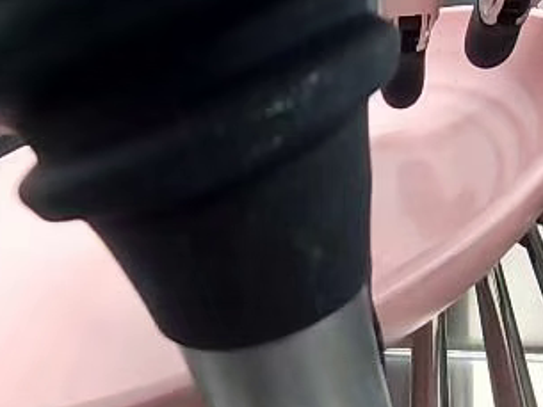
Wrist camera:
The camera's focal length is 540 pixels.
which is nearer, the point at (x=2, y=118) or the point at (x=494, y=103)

the point at (x=2, y=118)

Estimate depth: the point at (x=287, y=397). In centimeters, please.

5.7 cm, roughly.

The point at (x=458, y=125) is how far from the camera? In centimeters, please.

The point at (x=458, y=125) sits about 18.7 cm away.

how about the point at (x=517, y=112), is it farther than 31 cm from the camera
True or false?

false

